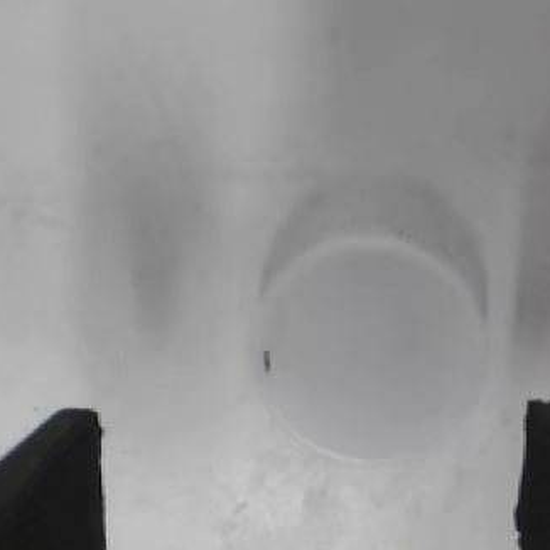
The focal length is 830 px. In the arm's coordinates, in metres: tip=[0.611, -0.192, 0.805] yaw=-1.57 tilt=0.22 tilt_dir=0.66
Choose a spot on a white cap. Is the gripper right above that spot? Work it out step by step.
White cap: at (372, 341)
Where the gripper would land: (330, 398)
Error right in the image ≈ 0.007 m
Error up in the image ≈ 0.011 m
Image right, in the arm's axes = (cos(yaw), sin(yaw)) = (cos(-1.57), sin(-1.57)) = (0.001, -1.000)
Image up, in the arm's axes = (-sin(yaw), cos(yaw)) = (1.000, 0.001)
Move = error right · image right + error up · image up = 0.007 · (0.001, -1.000) + 0.011 · (1.000, 0.001) = (0.011, -0.007) m
Target = tip + move = (0.611, -0.192) + (0.011, -0.007) = (0.622, -0.199) m
Length of the move = √(0.011² + (-0.007)²) = 0.013 m
Lined up (within 0.02 m)? 0.013 < 0.02, so yes
